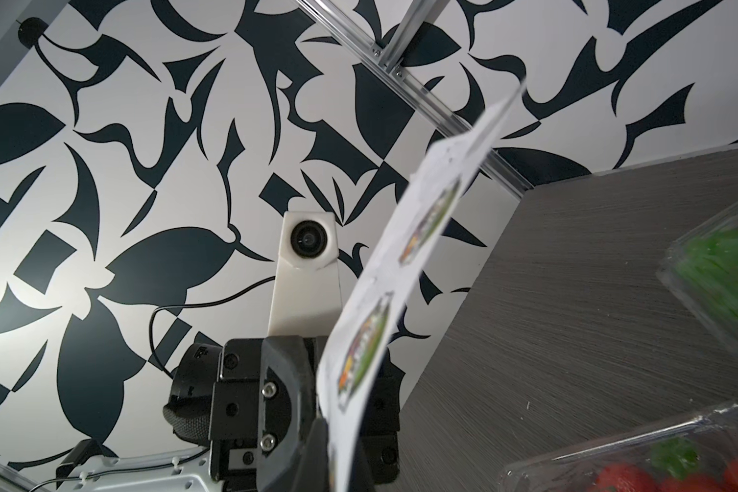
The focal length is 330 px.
Query: Distance the end effector must still advance to draw even with the strawberry box at pixel (707, 472)? Answer in m. Tell me briefly.
Result: Around 0.075 metres to go.
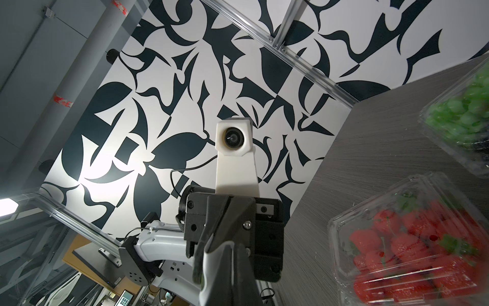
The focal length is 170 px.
Query: Distance the end effector must still advance to draw even with the strawberry box at pixel (410, 241)? Answer in m. Tell me briefly.
Result: Around 0.107 metres to go.
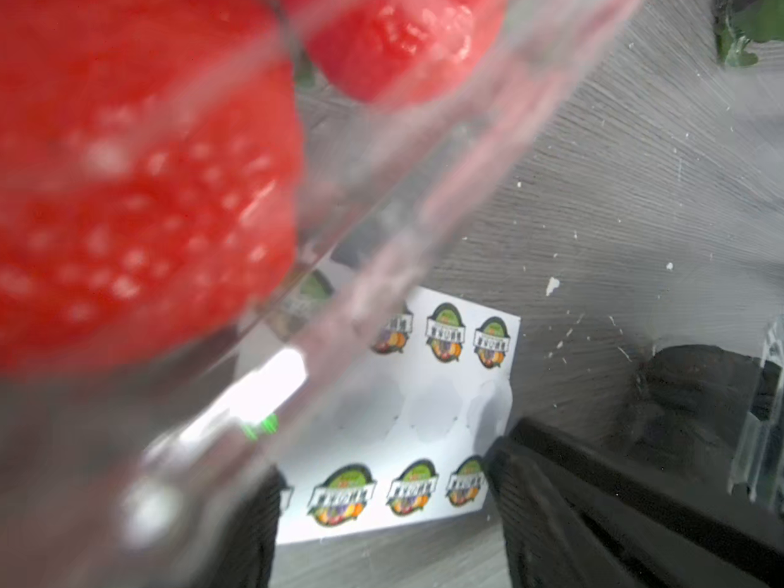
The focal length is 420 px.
Query: Distance the end effector must still advance to draw even with the sticker sheet at pixel (385, 465)? Answer in m. Tell me briefly.
Result: Around 0.029 metres to go.
